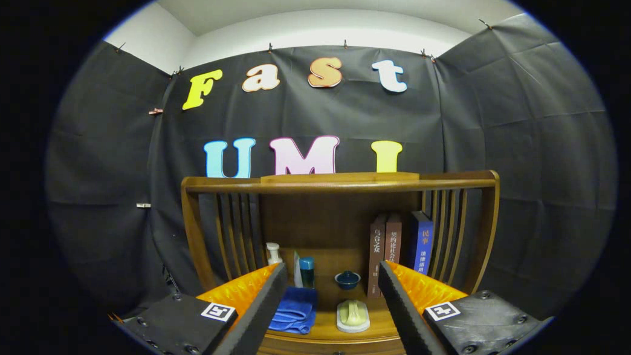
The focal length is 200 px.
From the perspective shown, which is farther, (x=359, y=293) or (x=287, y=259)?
(x=287, y=259)

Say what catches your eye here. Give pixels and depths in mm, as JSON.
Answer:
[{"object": "white bottle", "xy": [273, 253], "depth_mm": 496}, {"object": "small dark blue bowl", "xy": [347, 279], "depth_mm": 497}, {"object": "teal bottle", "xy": [307, 271], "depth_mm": 480}, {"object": "folded blue cloth", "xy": [295, 316], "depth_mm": 318}]

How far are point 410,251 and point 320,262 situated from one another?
0.299 m

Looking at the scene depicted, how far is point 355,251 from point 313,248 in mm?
137

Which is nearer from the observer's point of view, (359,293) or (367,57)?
(359,293)

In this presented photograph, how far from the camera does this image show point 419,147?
0.894m

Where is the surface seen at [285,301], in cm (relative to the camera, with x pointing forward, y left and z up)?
(37.0, 7.8, -32.7)

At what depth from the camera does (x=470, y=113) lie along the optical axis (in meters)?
0.727

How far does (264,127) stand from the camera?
0.955m

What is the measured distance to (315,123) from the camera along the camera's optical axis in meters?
0.935

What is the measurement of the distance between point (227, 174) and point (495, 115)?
1.352 metres

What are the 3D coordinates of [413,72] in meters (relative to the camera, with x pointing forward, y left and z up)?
(0.921, -0.562, 0.736)

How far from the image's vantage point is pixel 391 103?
2.998 feet

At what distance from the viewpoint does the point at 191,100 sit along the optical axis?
1000mm

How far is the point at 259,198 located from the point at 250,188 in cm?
35.7

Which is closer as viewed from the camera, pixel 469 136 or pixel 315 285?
pixel 315 285

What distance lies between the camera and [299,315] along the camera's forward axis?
324 millimetres

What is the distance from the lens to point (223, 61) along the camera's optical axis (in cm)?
102.0
